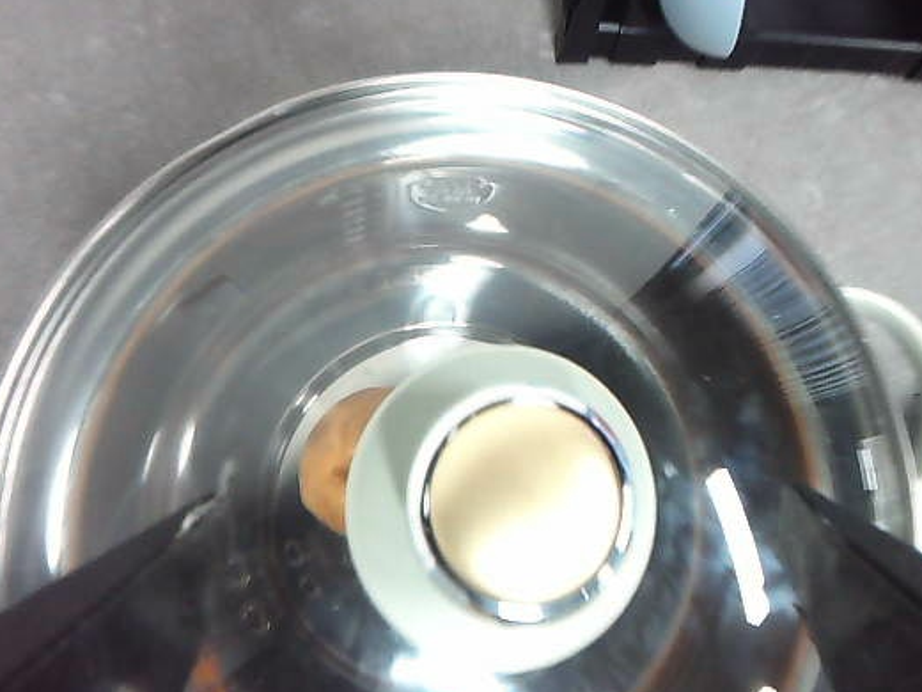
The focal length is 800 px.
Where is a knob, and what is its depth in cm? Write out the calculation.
Location: (502, 506)
Opposite edges: (466, 582), (584, 422)
Size in pixels = sqrt((584 - 466)**2 + (582 - 422)**2) = 199 px
True size ~ 3.9 cm
Depth = focal length * true size / size in pixels = 800 * 3.9 / 199 = 15.7 cm
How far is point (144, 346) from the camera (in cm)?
21.8
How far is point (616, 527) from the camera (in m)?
0.16
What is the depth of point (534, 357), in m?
0.18
